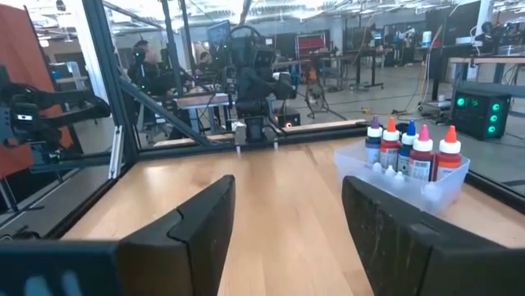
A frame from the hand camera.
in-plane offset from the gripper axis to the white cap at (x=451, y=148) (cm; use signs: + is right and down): (28.5, 8.9)
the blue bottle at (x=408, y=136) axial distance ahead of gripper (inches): 12.8
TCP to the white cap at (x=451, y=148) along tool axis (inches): 11.3
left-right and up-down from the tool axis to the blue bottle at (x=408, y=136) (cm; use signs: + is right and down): (23.7, 8.2)
